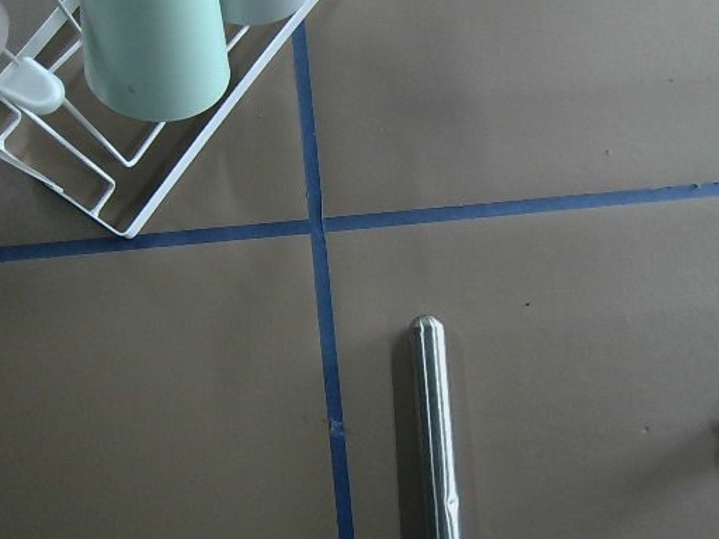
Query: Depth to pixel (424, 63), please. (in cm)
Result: 45.2
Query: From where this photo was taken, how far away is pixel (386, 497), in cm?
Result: 41.5
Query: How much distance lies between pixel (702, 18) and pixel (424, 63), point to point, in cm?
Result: 20.3
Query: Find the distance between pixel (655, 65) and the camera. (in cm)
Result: 45.5
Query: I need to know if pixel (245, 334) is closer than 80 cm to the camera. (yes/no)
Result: Yes.
